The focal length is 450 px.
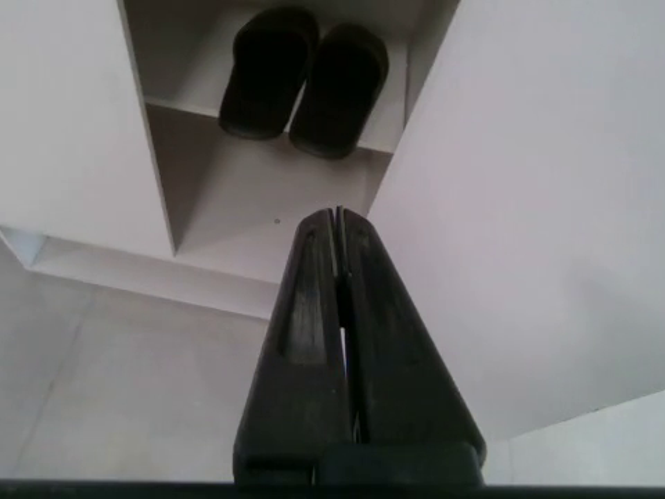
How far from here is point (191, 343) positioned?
31.71 inches

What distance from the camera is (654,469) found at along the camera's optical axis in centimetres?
77.5

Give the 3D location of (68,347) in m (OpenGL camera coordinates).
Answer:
(-0.483, -0.179, -0.799)

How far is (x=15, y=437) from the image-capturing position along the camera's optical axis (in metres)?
0.706

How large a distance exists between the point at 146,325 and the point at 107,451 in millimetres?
215

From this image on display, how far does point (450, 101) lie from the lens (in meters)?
0.331

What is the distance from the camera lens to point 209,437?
2.436 ft

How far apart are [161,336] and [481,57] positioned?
0.708m

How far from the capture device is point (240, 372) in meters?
0.796

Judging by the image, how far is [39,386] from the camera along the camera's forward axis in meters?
0.757

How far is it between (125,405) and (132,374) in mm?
54

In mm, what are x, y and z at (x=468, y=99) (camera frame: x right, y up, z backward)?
(94, 105, -324)

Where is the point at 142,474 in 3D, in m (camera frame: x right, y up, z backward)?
(-0.294, -0.347, -0.681)

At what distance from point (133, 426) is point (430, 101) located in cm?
69.5

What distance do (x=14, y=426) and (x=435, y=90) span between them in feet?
2.688

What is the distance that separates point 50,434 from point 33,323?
21.7 cm

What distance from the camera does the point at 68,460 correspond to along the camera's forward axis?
2.285 feet

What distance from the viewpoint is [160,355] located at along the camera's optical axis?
0.798 meters
